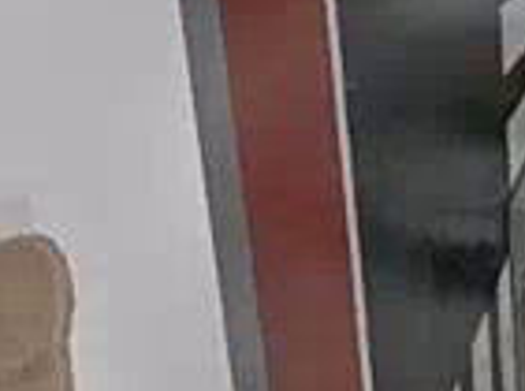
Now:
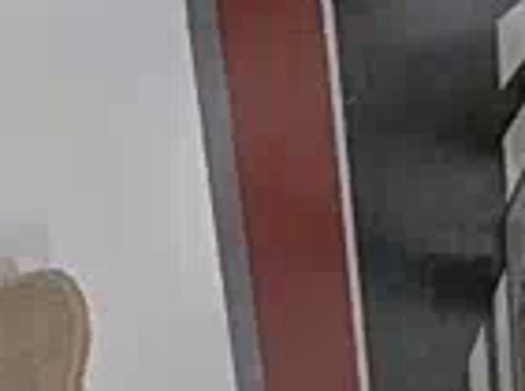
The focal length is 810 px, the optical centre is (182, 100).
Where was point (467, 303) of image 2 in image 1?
[469, 290]
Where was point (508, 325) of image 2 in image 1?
[511, 312]
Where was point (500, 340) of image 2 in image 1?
[503, 326]
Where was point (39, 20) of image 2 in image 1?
out of view
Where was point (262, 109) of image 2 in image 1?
[263, 94]
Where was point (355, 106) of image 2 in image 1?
[357, 91]
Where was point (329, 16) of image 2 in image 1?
[330, 1]
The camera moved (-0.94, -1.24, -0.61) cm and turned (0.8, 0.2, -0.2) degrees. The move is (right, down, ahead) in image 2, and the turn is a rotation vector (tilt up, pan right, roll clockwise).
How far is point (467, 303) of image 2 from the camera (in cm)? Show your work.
Match in image 1: (469, 290)
Lens distortion: small
Corrected for the turn = (469, 290) rotated by (-0.8, -0.2, 0.2) degrees = (466, 303)
Parallax in x = 466 - 467 = -1 px, too small to triangulate
Estimated depth ≈ 499.6 cm
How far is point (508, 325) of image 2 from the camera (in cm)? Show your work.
Match in image 1: (511, 312)
Lens distortion: small
Corrected for the turn = (511, 312) rotated by (-0.8, -0.2, 0.2) degrees = (508, 325)
Parallax in x = 508 - 508 = 0 px, too small to triangulate
Estimated depth ≈ 607.1 cm
